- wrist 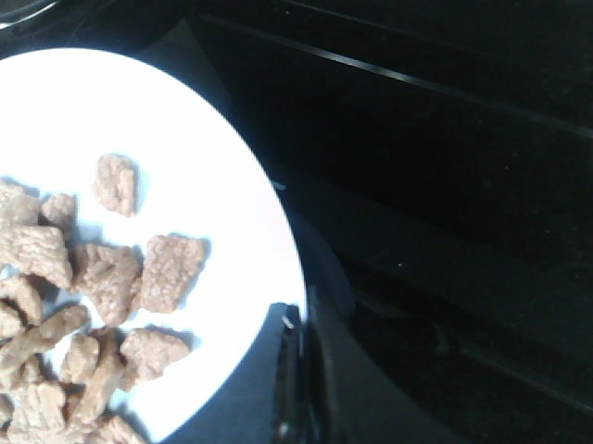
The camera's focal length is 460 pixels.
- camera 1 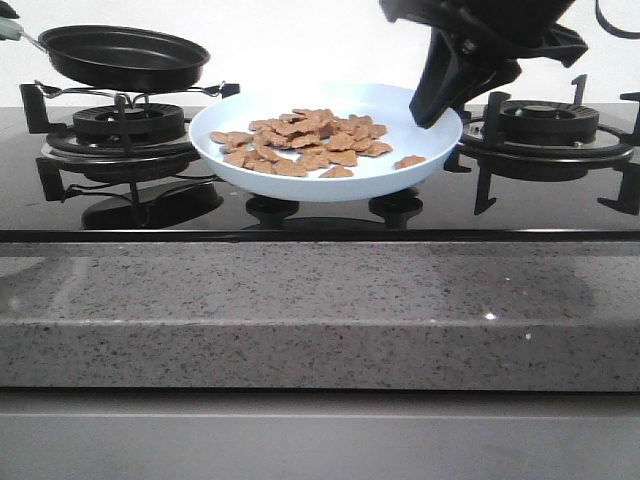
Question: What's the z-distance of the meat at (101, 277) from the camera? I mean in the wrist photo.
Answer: approx. 163 millimeters

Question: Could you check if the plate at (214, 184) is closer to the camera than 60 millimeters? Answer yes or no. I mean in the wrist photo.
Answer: no

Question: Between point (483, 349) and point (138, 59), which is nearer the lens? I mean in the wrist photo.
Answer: point (483, 349)

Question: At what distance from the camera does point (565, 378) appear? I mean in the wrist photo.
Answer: approx. 161 millimeters

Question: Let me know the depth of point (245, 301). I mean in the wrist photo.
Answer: approx. 141 millimeters

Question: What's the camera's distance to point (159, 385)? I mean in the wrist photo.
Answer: approx. 156 millimeters

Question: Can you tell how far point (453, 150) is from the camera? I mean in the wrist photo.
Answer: approx. 191 millimeters

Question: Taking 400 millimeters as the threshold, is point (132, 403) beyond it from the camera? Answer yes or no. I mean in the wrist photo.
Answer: no

